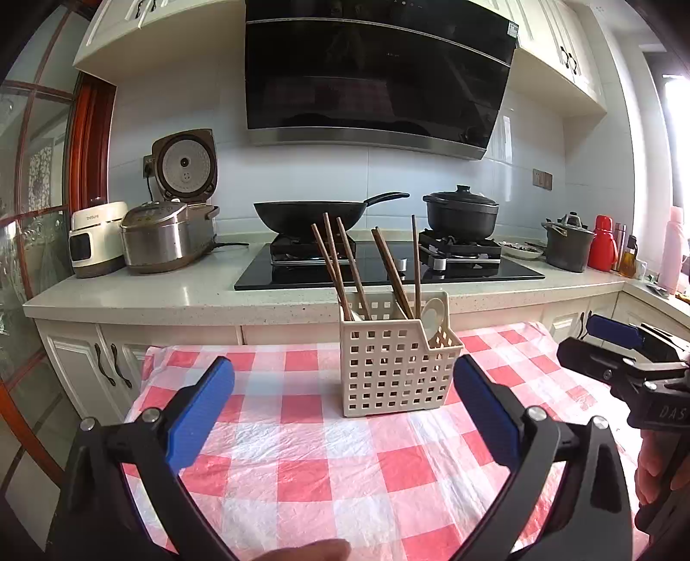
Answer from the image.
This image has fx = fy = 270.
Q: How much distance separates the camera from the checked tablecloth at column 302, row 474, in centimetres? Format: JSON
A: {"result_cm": 23.5}
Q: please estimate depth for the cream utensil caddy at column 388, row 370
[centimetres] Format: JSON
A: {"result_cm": 29.6}
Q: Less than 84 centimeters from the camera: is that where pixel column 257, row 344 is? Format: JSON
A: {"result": true}
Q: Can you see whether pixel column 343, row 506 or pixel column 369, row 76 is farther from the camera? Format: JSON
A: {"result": "pixel column 369, row 76"}
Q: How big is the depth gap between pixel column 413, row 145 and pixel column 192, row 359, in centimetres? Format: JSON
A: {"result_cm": 44.7}
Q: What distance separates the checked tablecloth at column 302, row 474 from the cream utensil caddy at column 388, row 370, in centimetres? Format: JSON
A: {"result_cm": 15.7}
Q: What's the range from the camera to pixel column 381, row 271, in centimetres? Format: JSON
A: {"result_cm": 61.9}
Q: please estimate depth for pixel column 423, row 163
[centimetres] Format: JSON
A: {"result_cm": 97.7}
